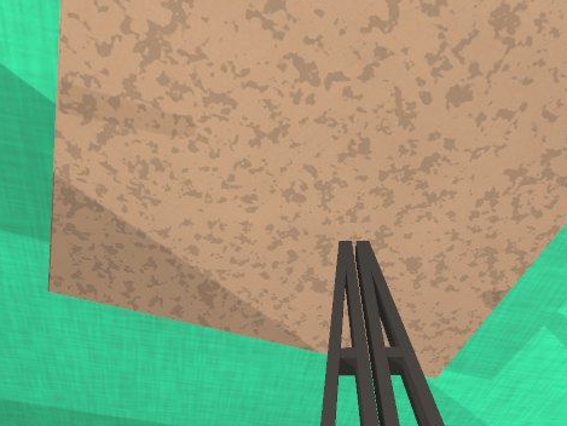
Looking through the camera, the box near <327, 119> is about 12cm away.
The camera sees the point at <166, 249> at a depth of 15cm.
The box near <327, 119> and the point at <354, 231> sit about 4cm from each other.
Taking depth into account, the point at <45, 360> and the point at <406, 30> are 22cm apart.
